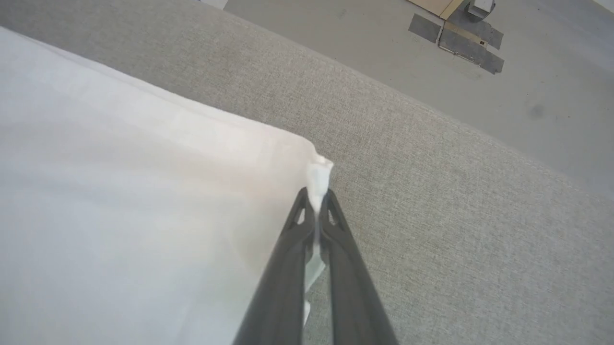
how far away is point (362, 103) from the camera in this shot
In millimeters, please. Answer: Point (362, 103) lies at roughly 159 millimeters from the camera.
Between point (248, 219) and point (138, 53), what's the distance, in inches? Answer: The segment joining point (248, 219) and point (138, 53) has a length of 5.0 inches.
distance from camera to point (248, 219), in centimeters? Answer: Point (248, 219) lies at roughly 13.3 centimeters from the camera.
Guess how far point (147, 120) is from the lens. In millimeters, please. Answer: Point (147, 120) is at a depth of 137 millimeters.
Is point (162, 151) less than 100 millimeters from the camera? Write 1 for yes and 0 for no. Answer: 0
